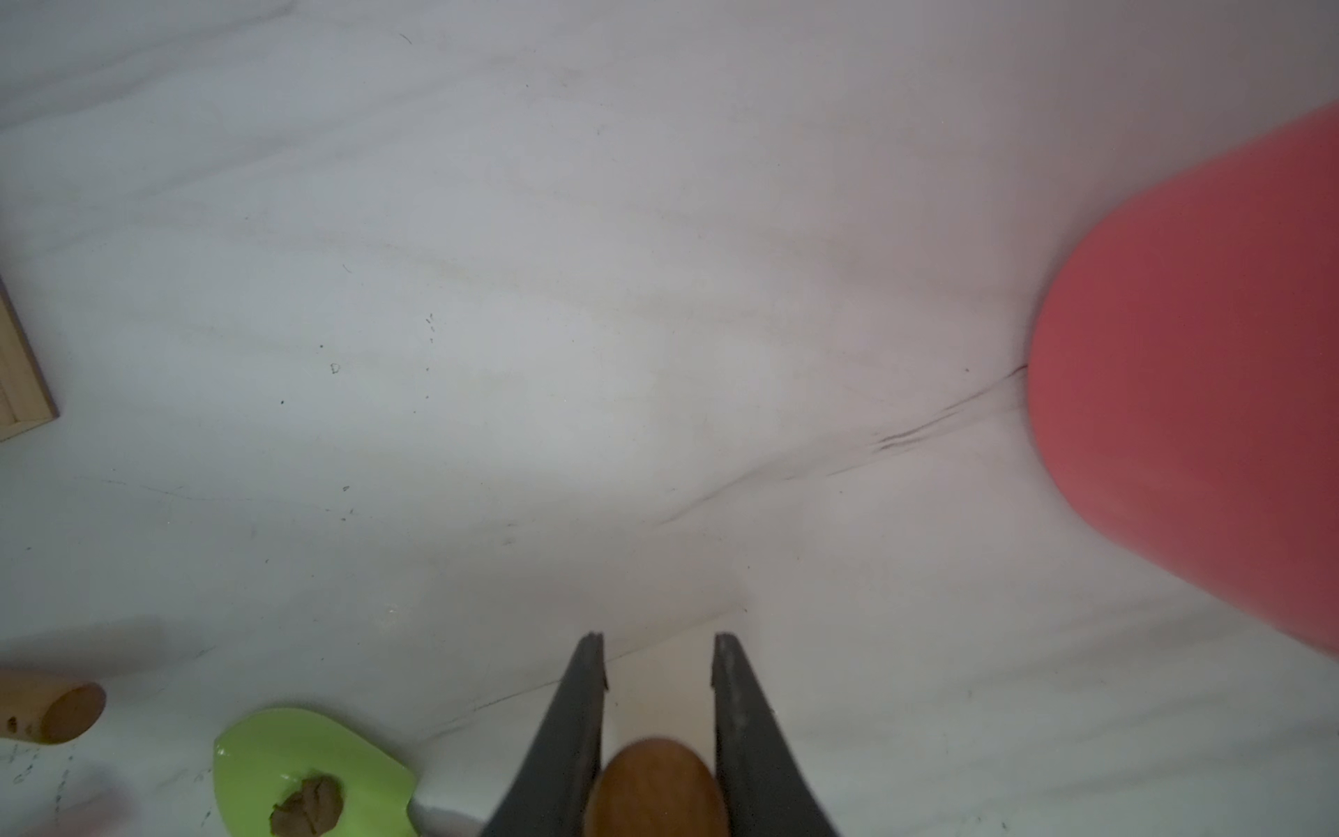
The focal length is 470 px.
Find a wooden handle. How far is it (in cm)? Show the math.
Location: (653, 794)
Edge pixels: (593, 787), (717, 787)
Size in the image = 717 - 593 = 124 px
Real size: about 1.9 cm
Depth = focal length * real size / size in the image = 470 * 1.9 / 124 = 7.2 cm
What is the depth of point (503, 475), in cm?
21.5
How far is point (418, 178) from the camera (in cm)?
20.6
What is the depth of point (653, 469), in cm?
21.4
